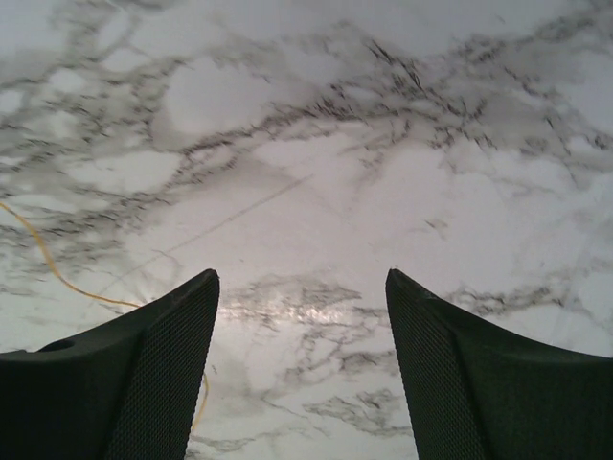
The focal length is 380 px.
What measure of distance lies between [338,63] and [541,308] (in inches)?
8.01

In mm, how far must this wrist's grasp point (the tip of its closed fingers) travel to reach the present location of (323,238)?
96

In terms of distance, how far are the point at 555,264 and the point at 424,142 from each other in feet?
0.384

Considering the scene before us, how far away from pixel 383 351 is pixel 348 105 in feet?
0.545

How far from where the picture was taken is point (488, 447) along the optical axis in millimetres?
70

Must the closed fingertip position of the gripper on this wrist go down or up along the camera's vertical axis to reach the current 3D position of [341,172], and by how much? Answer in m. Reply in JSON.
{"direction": "up", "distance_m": 0.054}

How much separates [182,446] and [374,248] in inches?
6.53

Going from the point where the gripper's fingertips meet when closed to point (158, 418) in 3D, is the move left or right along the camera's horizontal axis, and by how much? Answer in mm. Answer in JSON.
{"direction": "left", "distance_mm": 30}

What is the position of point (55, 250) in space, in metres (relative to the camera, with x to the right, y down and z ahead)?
(-0.174, 0.013, 0.256)

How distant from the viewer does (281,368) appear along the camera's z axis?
27.3 cm

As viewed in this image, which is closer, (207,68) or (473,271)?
(207,68)

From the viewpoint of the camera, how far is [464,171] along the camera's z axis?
225 mm

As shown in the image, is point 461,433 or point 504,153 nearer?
point 461,433

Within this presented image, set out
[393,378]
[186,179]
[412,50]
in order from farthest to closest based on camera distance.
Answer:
1. [393,378]
2. [186,179]
3. [412,50]

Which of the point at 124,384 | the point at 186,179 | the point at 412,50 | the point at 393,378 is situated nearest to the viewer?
the point at 124,384

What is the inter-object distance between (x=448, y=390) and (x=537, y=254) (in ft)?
0.632

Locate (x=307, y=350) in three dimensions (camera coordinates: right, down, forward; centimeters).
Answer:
(0.0, 8.4, 26.7)

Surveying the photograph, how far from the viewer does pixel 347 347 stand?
0.265 meters

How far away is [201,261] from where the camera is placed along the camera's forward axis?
0.252 metres

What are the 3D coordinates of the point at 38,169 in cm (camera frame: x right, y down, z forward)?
(-17.4, -4.1, 24.0)

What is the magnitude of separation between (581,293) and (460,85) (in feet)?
0.515

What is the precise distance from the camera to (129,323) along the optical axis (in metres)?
0.089

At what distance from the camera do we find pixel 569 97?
210mm

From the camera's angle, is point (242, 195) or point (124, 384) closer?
point (124, 384)

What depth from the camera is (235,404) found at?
28.5 centimetres

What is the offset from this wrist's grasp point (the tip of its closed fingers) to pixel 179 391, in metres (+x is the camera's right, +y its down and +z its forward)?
(-0.029, 0.025, -0.048)

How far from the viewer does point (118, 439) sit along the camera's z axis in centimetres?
7.1
